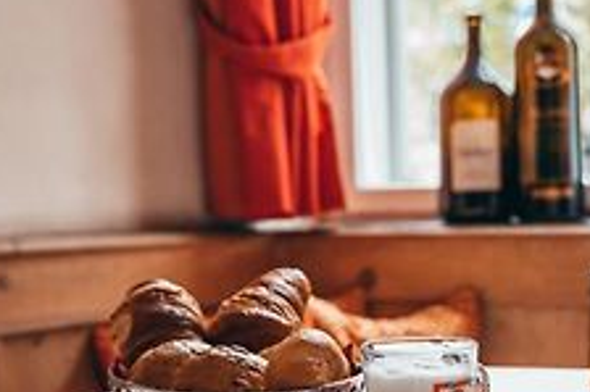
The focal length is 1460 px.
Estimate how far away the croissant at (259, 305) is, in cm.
130.6
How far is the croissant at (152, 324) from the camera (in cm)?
129.5
